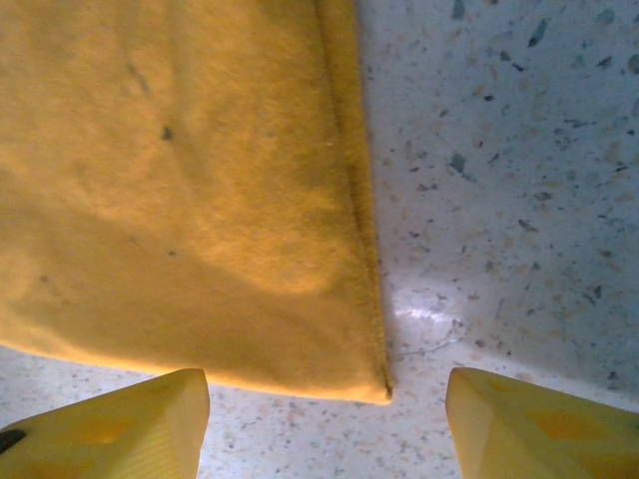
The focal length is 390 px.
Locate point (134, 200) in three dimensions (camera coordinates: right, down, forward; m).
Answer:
(-0.058, -0.014, 0.121)

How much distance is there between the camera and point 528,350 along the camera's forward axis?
96 millimetres

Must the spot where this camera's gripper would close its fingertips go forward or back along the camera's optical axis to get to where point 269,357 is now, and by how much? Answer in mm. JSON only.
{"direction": "forward", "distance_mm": 30}

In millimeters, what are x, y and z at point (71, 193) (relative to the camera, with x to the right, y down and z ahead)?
(-84, -17, 130)

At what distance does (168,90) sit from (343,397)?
0.333 feet

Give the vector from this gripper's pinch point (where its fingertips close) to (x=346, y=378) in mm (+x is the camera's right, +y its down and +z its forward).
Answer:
(6, 5, 22)

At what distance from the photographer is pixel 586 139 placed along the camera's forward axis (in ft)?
0.252

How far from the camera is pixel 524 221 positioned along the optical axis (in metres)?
0.087

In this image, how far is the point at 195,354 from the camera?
0.133 m

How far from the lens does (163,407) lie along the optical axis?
7.2cm

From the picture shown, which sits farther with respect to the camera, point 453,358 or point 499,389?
point 453,358

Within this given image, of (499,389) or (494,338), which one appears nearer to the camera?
(499,389)

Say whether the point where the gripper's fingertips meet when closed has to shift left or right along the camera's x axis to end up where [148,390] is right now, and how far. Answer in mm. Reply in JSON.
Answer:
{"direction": "left", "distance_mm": 36}

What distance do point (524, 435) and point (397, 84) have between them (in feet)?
0.239

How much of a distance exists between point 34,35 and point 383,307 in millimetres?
130

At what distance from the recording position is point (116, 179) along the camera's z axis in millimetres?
121

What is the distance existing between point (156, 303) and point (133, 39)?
82 mm

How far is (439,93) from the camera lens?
0.085 meters

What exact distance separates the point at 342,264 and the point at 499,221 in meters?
0.039

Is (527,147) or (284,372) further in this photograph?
(284,372)

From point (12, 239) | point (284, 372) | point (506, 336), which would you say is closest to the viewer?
point (506, 336)

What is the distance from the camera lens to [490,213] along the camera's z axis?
8.9 centimetres

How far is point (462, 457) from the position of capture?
3.33 inches

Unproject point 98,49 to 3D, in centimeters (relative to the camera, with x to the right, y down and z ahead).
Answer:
(-6.3, -5.5, 10.9)

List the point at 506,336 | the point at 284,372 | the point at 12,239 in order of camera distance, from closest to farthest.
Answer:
the point at 506,336
the point at 284,372
the point at 12,239

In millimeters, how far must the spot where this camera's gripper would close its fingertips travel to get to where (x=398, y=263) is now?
36

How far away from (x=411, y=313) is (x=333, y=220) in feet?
0.110
